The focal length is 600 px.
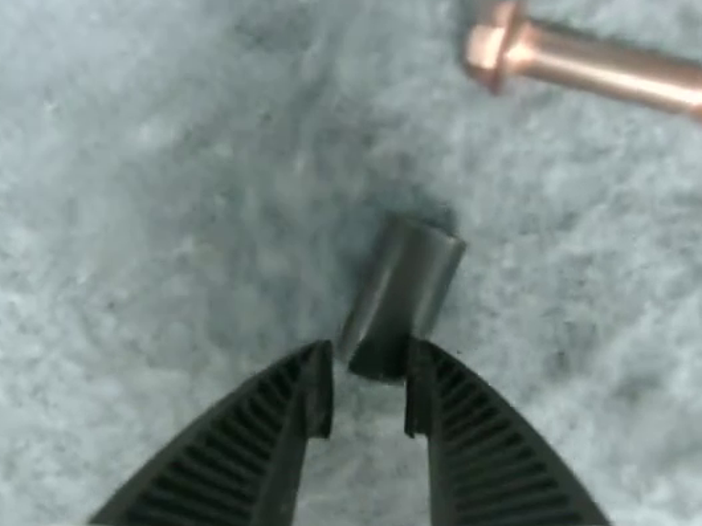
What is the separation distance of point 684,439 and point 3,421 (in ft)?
0.54

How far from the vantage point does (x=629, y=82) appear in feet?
0.37

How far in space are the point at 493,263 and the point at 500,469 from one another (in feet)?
0.17

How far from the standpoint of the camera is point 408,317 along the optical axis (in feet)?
0.41

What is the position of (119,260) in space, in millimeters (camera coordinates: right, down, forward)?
(-57, -1, 151)

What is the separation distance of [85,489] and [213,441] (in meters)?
0.08

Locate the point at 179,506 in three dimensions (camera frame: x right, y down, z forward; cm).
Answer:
(-2.3, 3.3, 8.3)

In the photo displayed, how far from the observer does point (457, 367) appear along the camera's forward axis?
113 millimetres

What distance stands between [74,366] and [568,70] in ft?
0.45

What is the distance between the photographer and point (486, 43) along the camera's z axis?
0.12 meters

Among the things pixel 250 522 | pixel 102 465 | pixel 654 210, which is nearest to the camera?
pixel 250 522

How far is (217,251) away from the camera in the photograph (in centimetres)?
14.5

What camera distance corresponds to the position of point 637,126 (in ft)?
0.40

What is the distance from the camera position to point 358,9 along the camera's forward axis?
13.3 centimetres

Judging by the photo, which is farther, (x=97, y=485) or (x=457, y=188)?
(x=97, y=485)

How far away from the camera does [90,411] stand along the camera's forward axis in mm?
156

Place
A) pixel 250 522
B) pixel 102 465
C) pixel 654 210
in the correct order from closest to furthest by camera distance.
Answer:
pixel 250 522 → pixel 654 210 → pixel 102 465

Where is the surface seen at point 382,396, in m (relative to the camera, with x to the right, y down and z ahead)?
(0.007, 0.031, 0.137)

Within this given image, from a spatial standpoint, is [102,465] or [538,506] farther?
[102,465]

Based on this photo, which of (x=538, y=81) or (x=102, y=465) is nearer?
(x=538, y=81)

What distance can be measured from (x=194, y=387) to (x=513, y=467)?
0.09m

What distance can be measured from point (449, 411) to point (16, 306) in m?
0.12

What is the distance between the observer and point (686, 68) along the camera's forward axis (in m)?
0.11
